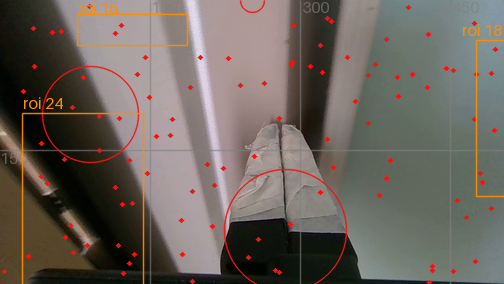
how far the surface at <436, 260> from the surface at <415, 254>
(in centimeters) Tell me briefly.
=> That's roughly 1.6 centimetres.
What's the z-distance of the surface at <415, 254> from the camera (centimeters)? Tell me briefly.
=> Somewhere near 19.7 centimetres.
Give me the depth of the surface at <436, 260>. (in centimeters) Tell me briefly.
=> Looks like 19.7 centimetres.
